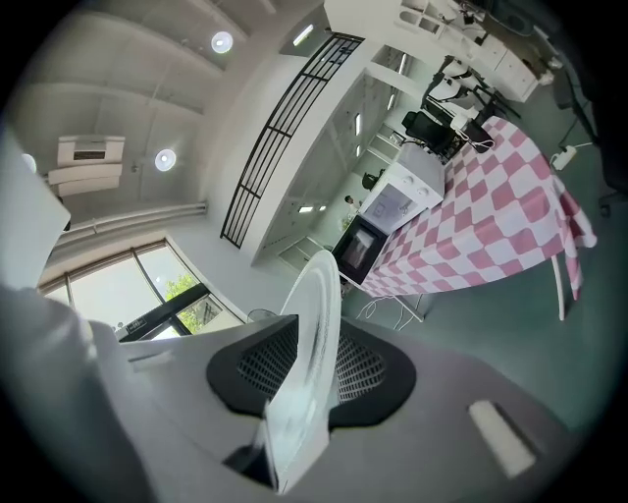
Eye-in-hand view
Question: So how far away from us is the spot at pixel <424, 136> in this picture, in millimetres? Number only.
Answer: 1643

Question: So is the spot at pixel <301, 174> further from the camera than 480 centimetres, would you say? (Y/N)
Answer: N.

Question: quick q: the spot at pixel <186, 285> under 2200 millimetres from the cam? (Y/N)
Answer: N.

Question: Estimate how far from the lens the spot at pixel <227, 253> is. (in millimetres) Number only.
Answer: 3483

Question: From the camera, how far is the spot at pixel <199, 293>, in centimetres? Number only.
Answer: 259.0

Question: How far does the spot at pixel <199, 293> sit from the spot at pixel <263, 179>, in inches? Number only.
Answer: 113.4

